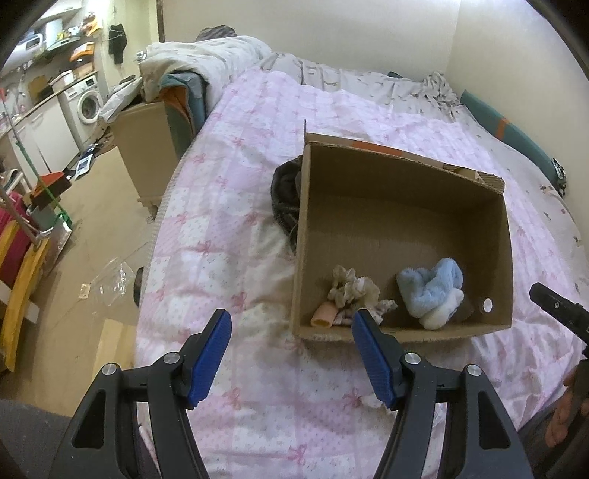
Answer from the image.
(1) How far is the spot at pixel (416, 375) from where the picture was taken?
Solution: roughly 6.1 cm
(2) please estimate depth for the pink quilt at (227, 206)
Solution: roughly 34.8 cm
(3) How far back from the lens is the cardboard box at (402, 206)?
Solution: roughly 31.3 cm
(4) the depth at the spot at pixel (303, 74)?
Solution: roughly 81.2 cm
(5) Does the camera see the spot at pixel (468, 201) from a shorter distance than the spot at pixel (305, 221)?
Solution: nope
